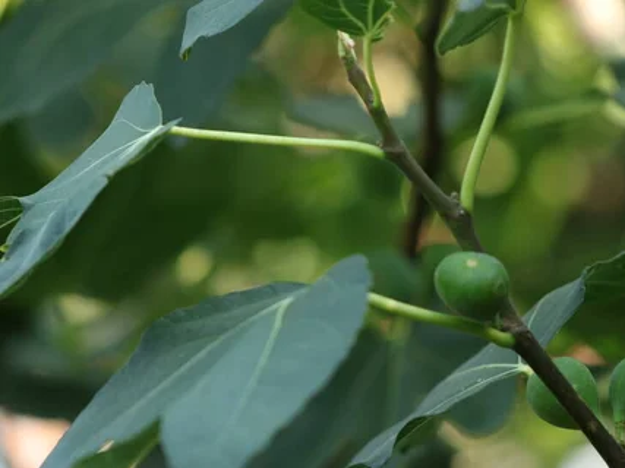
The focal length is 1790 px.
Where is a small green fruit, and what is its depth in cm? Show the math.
Pixel: (549, 399)
Edges: (536, 413), (590, 372)
Apparent size = sqrt((590 - 536)^2 + (413 - 372)^2) = 68 px
Physical size: about 2.3 cm
Distance = focal length * physical size / apparent size = 1790 * 2.3 / 68 = 60.5 cm
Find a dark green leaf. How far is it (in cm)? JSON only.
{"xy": [461, 385], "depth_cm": 64.3}
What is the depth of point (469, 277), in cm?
57.8
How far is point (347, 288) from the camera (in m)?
0.562
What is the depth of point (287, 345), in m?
0.546
